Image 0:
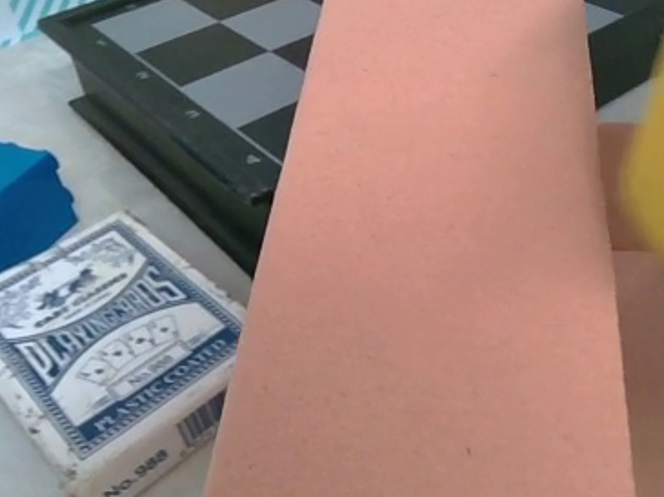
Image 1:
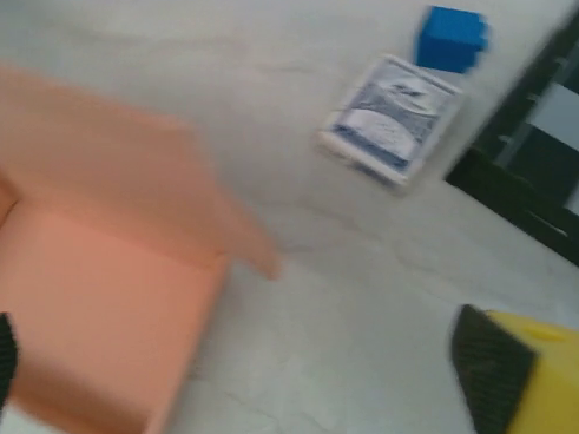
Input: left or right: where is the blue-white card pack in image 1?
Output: right
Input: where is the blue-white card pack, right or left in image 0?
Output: left
